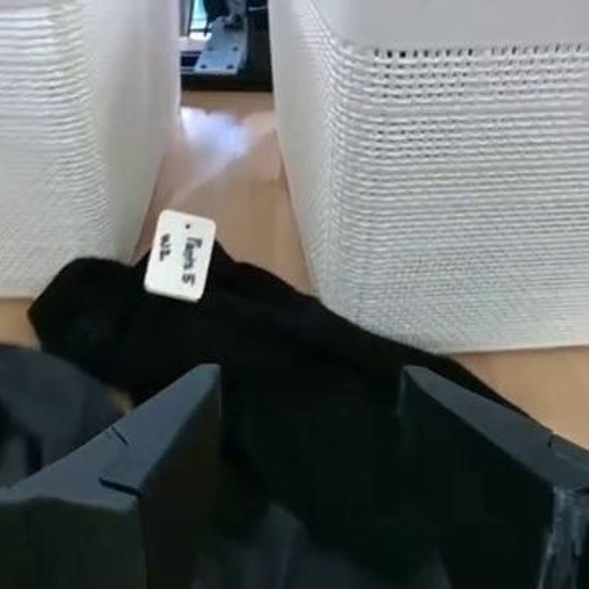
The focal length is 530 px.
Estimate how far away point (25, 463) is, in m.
0.229
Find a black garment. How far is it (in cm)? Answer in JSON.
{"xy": [275, 354], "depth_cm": 29.9}
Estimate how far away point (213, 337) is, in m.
0.303
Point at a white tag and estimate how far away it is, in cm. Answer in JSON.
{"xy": [182, 259], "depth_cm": 31.9}
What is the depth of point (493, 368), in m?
0.322
